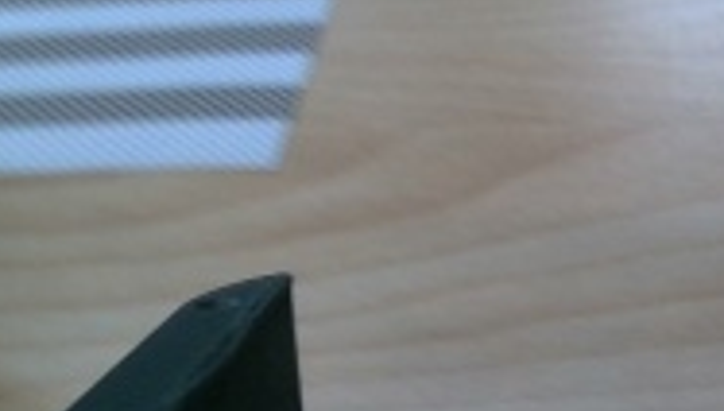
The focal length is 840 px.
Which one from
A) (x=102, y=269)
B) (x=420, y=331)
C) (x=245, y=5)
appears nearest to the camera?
(x=420, y=331)

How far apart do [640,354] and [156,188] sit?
0.368ft

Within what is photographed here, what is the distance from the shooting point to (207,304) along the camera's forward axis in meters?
0.09

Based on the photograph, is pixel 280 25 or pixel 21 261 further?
pixel 280 25

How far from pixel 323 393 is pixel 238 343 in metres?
0.07

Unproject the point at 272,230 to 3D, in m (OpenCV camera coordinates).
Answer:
(-0.017, 0.005, 0.182)

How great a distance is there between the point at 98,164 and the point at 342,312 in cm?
7.5

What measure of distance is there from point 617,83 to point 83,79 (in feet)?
0.43

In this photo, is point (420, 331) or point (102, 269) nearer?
point (420, 331)

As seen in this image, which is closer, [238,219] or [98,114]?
[238,219]

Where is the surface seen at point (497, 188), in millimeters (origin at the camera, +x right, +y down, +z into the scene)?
(28, -4, 174)

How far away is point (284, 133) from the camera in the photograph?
7.84 inches

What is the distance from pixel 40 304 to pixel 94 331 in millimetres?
15

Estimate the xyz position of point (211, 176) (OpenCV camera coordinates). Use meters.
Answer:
(-0.032, -0.006, 0.196)

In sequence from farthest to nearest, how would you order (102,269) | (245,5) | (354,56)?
(245,5)
(354,56)
(102,269)

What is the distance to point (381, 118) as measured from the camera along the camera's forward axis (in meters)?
0.20

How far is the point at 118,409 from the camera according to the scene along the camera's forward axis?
7.4cm

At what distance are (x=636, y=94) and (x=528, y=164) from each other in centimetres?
3.1

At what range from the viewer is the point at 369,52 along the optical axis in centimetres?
21.1

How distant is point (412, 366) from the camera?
0.15m

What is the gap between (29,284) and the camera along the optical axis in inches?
7.42

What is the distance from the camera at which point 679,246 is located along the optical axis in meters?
0.15

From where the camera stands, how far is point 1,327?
18.3 centimetres
